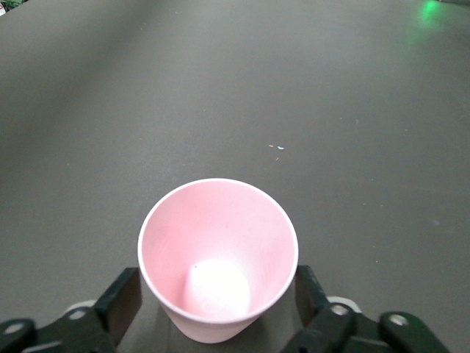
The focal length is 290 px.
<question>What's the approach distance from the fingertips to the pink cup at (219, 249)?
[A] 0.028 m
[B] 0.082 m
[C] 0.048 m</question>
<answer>[A] 0.028 m</answer>
